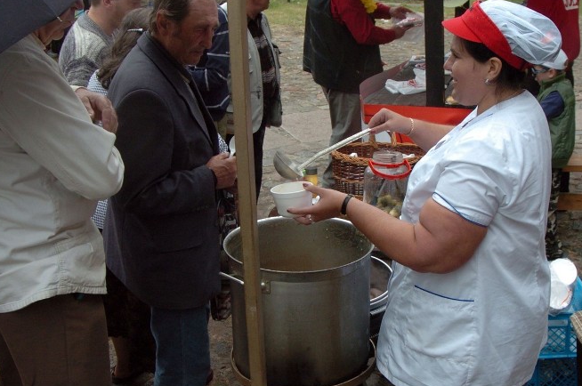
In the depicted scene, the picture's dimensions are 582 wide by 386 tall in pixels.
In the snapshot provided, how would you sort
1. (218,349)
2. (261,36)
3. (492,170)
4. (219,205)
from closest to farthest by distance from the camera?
(492,170) → (219,205) → (218,349) → (261,36)

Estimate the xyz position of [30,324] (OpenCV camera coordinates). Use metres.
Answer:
(-0.72, 0.36, 1.92)

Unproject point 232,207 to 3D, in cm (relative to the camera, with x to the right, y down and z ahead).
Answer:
(-28, 7, 336)

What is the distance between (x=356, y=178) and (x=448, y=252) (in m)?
1.81

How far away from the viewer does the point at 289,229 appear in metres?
2.64

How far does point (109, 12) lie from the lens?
391 centimetres

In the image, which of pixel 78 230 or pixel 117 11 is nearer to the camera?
pixel 78 230

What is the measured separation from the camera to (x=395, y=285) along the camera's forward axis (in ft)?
6.89

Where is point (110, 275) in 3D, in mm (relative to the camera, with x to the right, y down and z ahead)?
(-787, 360, 3042)

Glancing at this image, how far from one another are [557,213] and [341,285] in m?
3.74

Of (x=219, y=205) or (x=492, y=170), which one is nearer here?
(x=492, y=170)

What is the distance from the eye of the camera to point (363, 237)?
2.53 m

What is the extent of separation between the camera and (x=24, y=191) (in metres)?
1.86

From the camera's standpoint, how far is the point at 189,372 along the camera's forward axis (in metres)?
2.62

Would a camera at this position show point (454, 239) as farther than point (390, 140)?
No

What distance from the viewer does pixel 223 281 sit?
10.8 feet

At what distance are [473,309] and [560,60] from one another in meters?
0.71

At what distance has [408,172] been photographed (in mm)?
3211

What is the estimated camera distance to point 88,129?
1.84 meters

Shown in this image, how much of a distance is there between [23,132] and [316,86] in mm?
8174

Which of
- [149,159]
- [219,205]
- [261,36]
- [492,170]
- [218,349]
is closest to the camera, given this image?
[492,170]

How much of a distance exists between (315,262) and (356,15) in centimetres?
328

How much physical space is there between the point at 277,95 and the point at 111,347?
7.28 feet
